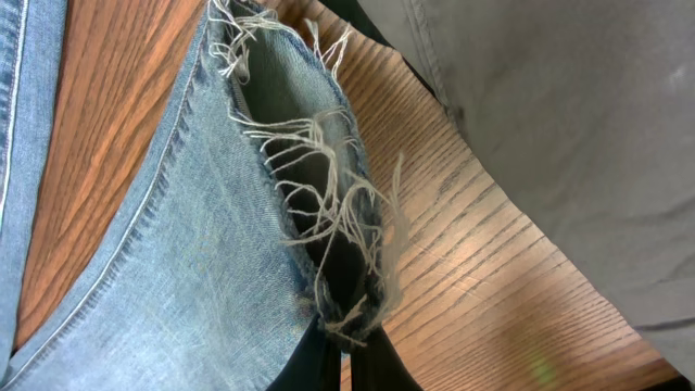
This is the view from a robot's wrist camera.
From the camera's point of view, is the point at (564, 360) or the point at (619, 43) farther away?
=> the point at (564, 360)
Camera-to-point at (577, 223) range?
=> 15.7 cm
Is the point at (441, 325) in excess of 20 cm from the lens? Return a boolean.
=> true
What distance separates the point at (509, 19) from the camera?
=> 12.0 cm
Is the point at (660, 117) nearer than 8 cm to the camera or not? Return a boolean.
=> false
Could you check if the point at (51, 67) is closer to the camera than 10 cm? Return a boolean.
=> false
